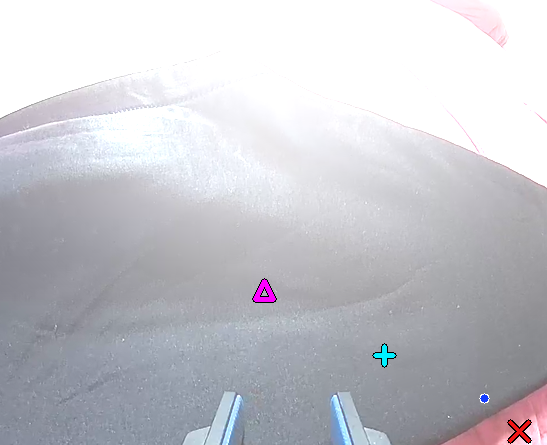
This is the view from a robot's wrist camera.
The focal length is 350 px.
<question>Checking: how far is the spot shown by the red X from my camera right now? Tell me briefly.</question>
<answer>About 175 millimetres from the camera.</answer>
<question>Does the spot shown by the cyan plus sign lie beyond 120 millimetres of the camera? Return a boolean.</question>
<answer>True</answer>
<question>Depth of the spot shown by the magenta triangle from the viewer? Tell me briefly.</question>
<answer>Around 159 millimetres.</answer>
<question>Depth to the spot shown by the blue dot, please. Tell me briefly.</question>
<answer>Depth: 161 millimetres.</answer>
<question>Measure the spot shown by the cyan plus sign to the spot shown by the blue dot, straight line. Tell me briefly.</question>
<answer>Straight line: 81 millimetres.</answer>
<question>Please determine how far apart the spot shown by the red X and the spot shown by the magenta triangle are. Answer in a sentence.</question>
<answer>They're about 220 millimetres apart.</answer>
